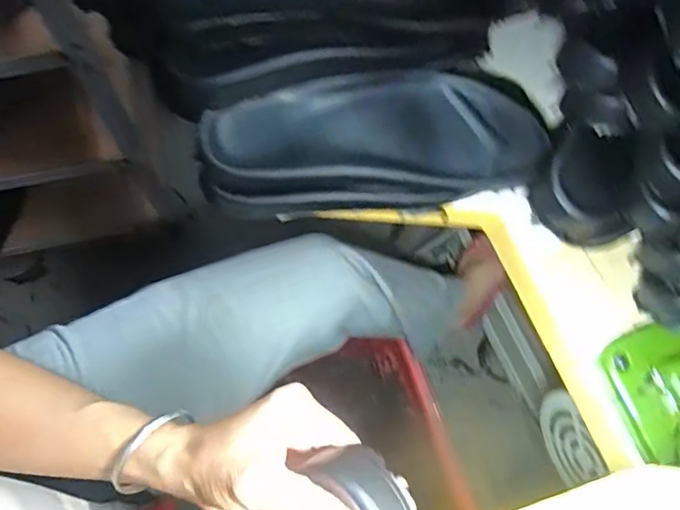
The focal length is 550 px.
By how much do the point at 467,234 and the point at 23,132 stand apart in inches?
28.72

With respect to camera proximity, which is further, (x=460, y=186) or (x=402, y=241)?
(x=402, y=241)

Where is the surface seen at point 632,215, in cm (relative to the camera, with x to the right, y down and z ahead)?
(22.4, -2.9, 43.0)

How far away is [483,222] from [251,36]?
0.244 metres

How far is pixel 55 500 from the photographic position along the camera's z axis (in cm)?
41.6

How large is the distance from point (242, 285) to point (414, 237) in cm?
50.0

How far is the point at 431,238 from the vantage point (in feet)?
3.227

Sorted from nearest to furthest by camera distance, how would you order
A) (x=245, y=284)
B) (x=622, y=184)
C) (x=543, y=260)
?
(x=622, y=184), (x=543, y=260), (x=245, y=284)

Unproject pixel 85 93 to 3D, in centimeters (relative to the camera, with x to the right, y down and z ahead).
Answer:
(-36.2, -22.8, 78.5)

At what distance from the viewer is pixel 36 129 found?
0.812 metres

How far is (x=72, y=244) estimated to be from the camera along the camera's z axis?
101.8cm

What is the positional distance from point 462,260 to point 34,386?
73.6 cm

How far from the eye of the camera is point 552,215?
0.453m

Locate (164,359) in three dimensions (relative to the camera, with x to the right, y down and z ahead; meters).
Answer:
(-0.174, 0.104, 0.529)

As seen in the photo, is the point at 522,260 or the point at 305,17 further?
the point at 522,260

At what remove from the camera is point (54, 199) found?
0.952 metres

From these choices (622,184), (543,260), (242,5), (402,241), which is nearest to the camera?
(242,5)

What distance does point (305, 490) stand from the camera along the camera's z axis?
26.6 cm

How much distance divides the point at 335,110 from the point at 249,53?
0.078 metres

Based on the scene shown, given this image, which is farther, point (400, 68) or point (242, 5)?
point (400, 68)

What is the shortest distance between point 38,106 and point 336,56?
0.560m

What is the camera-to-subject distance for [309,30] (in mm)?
424

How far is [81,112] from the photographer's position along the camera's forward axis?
31.89 inches
